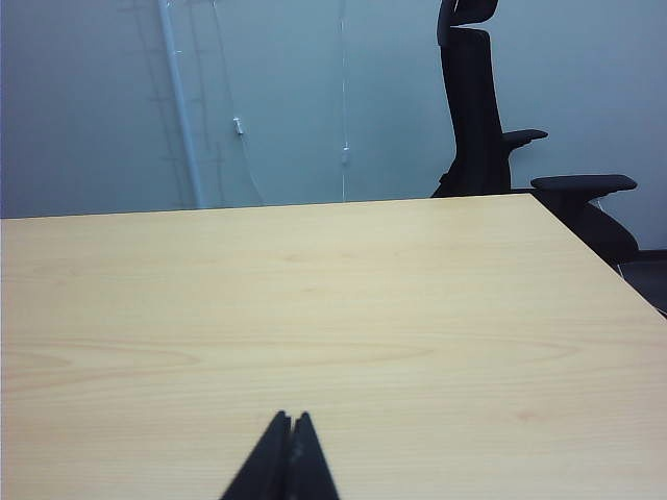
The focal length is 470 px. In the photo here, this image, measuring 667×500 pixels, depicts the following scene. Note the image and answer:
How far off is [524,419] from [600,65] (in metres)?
1.814

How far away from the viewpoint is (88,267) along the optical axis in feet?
1.921

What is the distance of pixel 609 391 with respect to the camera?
35.4 cm

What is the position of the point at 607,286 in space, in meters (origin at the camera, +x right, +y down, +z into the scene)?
(0.277, 0.040, 0.493)

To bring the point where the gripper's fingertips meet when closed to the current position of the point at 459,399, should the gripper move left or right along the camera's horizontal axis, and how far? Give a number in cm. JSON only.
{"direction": "right", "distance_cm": 9.7}

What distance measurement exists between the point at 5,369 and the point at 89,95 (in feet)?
5.449

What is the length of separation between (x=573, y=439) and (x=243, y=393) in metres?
0.235

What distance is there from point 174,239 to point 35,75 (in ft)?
5.027

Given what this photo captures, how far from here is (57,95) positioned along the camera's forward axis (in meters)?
1.771

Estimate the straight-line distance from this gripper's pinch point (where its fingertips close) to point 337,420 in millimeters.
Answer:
255

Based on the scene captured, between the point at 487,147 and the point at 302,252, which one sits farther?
the point at 487,147

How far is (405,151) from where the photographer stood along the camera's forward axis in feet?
6.285

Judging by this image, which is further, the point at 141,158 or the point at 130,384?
the point at 141,158

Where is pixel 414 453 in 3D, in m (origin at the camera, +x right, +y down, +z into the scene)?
(0.048, 0.133, 0.308)

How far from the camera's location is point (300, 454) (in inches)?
3.26

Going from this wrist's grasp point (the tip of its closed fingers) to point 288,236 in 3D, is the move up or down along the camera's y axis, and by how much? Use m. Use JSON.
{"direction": "up", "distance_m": 0.053}

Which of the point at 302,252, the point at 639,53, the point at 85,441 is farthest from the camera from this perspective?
the point at 639,53

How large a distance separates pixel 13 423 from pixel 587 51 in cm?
196.9

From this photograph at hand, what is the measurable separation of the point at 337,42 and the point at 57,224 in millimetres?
1306

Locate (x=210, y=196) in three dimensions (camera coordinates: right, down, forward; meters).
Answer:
(-0.537, -0.217, 1.968)

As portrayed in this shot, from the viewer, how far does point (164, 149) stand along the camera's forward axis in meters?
1.874

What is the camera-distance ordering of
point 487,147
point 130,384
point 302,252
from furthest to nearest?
point 487,147, point 302,252, point 130,384

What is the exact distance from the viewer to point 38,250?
2.100 feet

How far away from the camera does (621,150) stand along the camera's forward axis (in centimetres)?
188.0

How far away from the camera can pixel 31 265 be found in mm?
598

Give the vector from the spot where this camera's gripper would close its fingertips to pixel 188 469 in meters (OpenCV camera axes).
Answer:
(-0.088, 0.104, 0.208)

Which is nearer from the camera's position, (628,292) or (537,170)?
(628,292)
